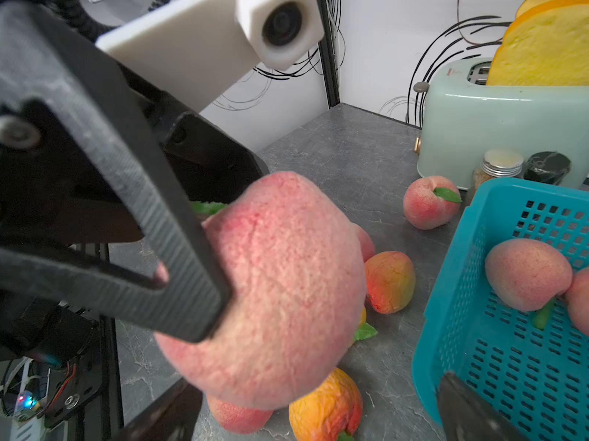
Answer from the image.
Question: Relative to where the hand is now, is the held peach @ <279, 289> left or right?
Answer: Left

